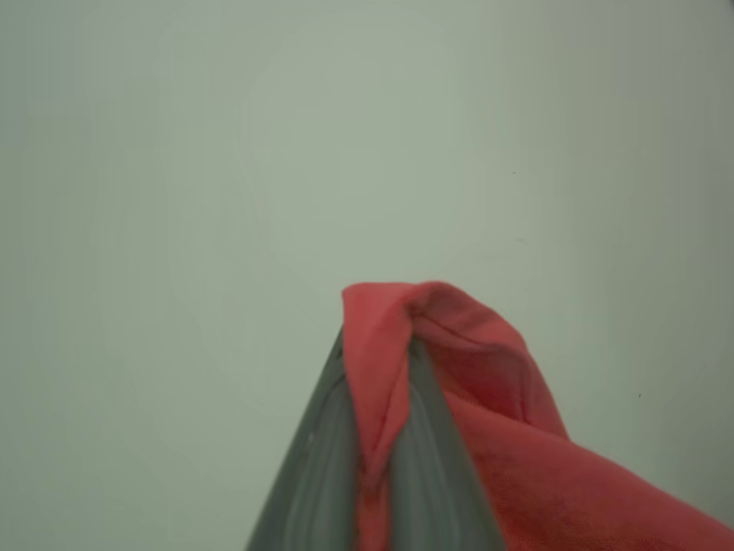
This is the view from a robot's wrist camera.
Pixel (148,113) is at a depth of 0.484 meters.
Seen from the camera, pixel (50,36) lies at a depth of 0.494 meters.
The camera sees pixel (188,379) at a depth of 0.453 meters.
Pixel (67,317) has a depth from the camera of 0.443 meters.
